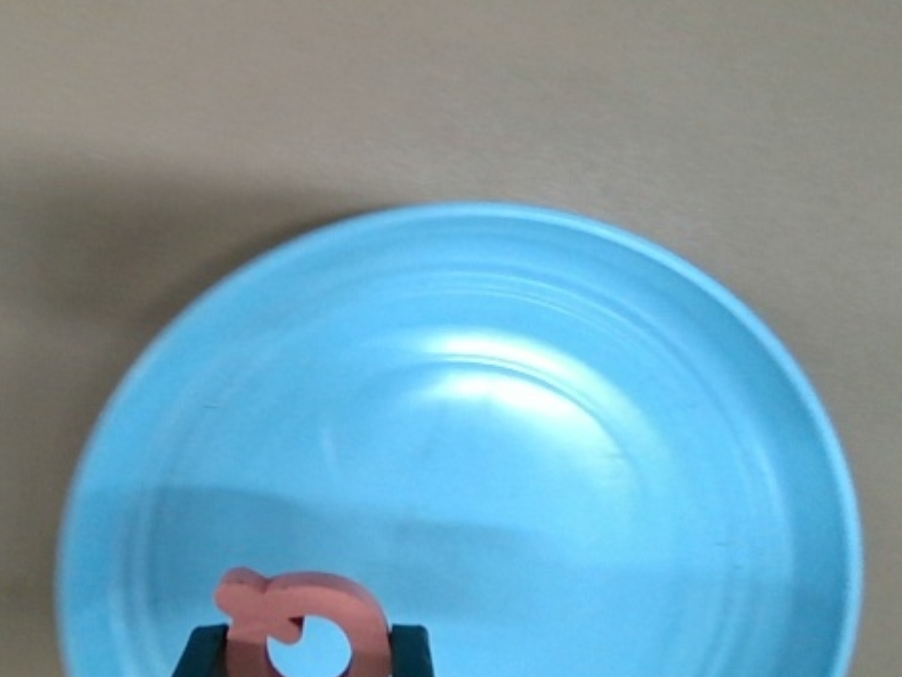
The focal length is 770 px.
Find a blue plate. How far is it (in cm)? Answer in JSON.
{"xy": [498, 415], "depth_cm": 19.9}
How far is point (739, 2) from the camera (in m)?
0.19
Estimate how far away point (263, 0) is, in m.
0.19
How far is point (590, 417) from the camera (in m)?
0.20
